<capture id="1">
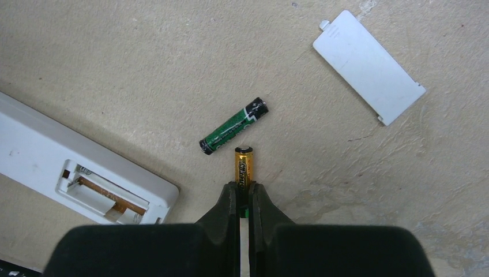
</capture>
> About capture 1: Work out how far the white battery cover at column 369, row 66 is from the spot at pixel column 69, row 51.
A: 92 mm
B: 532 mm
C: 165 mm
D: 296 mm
C
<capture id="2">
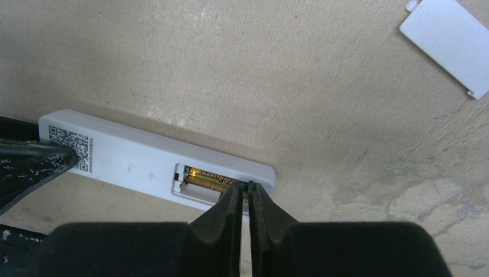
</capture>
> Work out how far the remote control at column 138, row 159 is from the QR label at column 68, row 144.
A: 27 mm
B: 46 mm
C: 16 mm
B
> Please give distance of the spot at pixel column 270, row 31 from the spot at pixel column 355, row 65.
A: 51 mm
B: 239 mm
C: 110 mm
A
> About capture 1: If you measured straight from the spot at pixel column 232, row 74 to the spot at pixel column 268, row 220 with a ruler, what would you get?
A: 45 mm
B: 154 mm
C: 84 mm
C
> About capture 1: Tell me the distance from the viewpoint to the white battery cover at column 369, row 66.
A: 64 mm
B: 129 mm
B
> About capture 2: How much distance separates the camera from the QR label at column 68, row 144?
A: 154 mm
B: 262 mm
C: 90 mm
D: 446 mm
A
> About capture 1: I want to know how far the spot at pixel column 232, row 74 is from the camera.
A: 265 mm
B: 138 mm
B
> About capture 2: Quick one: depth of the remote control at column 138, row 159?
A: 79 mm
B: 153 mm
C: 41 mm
B
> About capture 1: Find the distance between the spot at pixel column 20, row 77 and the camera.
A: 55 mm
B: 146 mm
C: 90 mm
B
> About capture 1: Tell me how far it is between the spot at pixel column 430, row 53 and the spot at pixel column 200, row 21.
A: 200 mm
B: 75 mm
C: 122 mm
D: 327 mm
C
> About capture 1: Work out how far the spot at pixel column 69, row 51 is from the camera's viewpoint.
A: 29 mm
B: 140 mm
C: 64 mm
B
